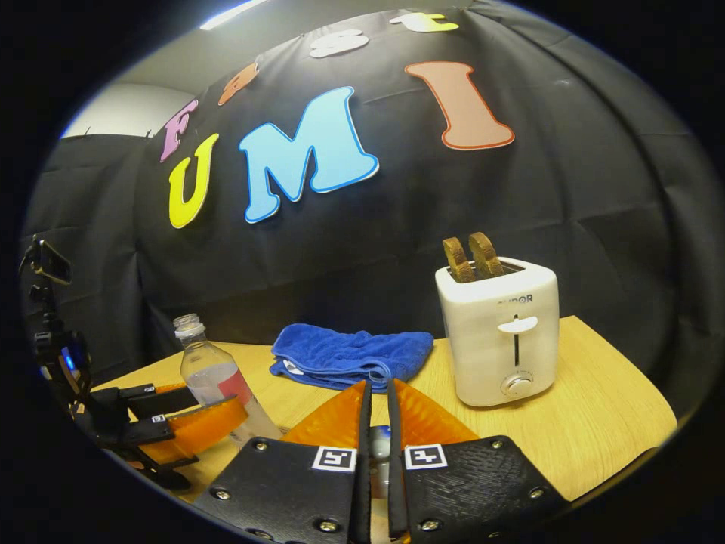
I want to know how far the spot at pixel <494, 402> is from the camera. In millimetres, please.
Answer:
195
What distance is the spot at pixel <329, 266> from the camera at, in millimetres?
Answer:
491
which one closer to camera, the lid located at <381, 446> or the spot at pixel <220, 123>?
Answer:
lid located at <381, 446>
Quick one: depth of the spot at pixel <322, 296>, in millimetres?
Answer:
512
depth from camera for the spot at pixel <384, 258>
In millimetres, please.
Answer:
456
